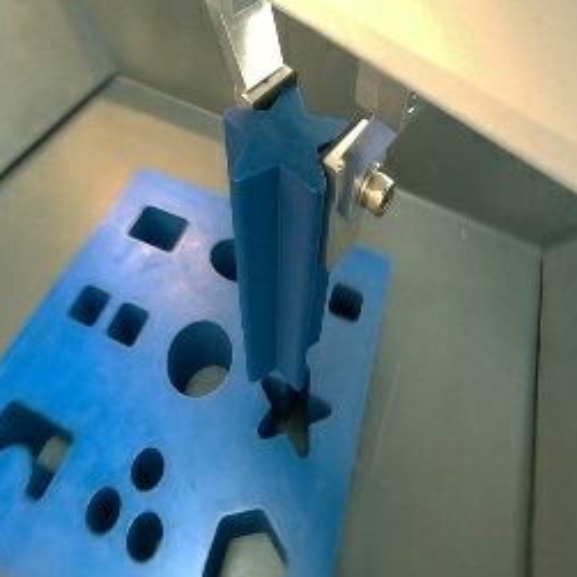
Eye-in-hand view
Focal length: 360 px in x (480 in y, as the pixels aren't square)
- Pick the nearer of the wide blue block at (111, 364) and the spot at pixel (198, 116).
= wide blue block at (111, 364)
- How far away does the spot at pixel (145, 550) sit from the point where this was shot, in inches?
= 8.0
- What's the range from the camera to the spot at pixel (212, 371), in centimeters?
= 28.3
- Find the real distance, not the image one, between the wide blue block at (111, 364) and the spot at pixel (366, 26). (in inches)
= 8.5
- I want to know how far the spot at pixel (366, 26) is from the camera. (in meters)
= 0.078
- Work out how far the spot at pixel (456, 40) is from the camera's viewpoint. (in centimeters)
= 6.7
